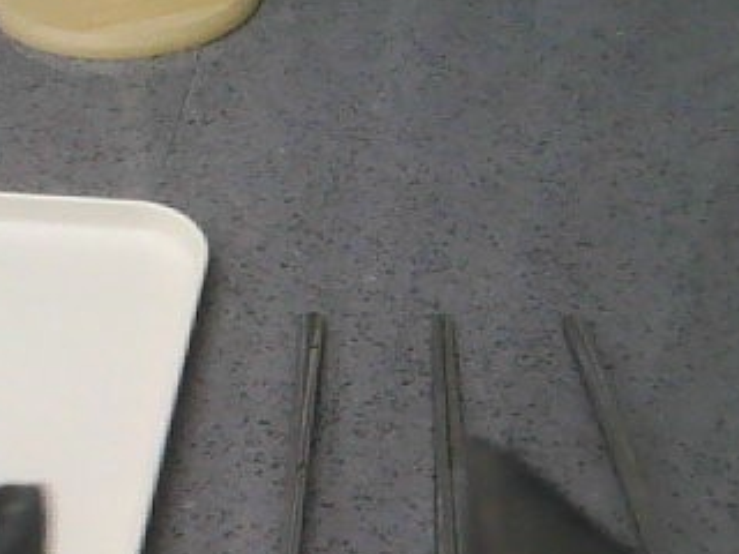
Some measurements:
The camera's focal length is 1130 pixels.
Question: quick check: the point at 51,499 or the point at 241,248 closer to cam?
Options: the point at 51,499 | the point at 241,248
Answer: the point at 51,499

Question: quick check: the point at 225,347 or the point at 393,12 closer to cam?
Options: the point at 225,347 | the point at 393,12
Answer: the point at 225,347

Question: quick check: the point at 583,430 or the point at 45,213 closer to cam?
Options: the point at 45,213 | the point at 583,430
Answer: the point at 583,430

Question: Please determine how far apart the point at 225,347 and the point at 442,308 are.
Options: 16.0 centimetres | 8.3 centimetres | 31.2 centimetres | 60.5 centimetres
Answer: 8.3 centimetres

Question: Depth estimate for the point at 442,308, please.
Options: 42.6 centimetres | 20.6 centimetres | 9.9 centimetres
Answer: 42.6 centimetres

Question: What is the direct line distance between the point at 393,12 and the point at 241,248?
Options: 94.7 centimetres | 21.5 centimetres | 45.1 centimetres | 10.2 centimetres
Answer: 21.5 centimetres

